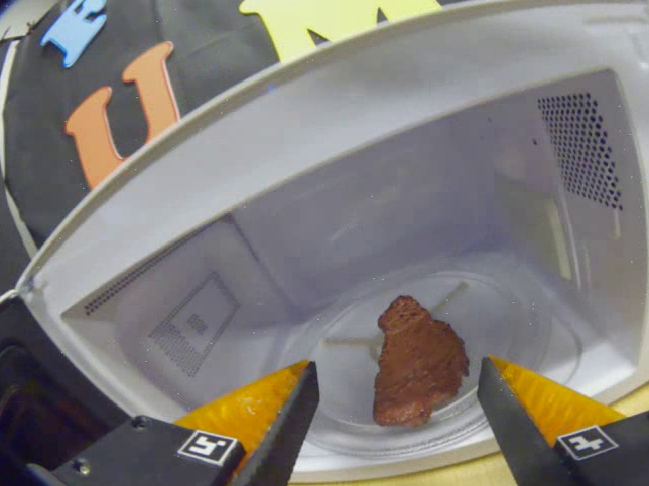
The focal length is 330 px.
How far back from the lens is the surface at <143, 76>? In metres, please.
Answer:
Approx. 0.455 m.
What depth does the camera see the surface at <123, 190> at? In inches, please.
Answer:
Approx. 4.2 in.
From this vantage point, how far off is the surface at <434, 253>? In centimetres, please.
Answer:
Approx. 37.5 cm.
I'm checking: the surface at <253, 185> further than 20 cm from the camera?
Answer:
No.
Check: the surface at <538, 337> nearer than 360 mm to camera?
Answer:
Yes.
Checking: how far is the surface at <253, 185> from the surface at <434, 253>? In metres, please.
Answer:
Approx. 0.320 m.
